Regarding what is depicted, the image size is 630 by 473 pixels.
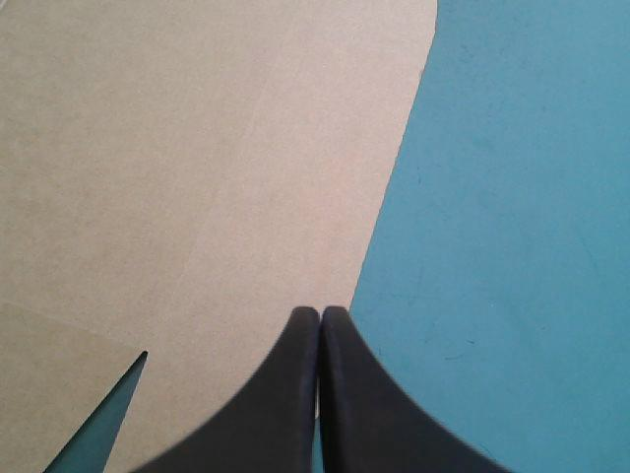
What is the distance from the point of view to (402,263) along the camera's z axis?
1.002ft

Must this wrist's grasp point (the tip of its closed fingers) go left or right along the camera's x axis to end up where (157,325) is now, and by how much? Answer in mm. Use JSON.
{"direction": "left", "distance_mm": 90}

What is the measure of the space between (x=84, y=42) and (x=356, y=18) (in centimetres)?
19.0

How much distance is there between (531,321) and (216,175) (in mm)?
216

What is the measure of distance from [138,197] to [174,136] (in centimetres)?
4.6

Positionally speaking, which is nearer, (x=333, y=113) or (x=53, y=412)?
(x=53, y=412)

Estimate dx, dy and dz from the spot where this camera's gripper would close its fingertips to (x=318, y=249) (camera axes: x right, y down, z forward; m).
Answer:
(0.002, -0.010, 0.180)

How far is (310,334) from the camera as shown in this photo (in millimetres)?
101

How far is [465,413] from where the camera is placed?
0.924 ft

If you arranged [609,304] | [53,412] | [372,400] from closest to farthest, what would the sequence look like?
1. [372,400]
2. [53,412]
3. [609,304]

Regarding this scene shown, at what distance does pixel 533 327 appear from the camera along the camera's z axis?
30.1 centimetres

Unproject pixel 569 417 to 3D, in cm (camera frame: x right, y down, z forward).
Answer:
(15.0, 11.9, 28.7)

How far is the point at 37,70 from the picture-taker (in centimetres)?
31.8

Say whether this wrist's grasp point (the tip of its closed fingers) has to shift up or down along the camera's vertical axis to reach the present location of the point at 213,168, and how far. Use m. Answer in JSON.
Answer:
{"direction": "up", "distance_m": 0.061}

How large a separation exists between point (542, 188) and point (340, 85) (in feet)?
0.510

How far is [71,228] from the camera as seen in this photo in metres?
0.289

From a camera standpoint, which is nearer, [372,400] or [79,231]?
[372,400]

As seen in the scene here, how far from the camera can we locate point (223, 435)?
0.067 m

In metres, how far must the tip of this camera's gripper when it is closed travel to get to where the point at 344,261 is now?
0.180

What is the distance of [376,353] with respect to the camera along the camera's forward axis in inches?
11.29

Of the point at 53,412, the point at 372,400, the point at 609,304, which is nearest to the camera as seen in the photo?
the point at 372,400

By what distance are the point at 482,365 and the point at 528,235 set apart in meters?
0.091

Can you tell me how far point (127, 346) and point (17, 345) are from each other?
58 millimetres

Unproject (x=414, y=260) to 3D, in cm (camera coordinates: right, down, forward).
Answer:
(6.4, 3.0, 30.7)

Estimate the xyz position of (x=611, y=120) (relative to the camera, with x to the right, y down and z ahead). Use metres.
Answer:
(0.216, -0.067, 0.355)

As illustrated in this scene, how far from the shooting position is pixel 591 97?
1.181 ft

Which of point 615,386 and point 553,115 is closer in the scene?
point 615,386
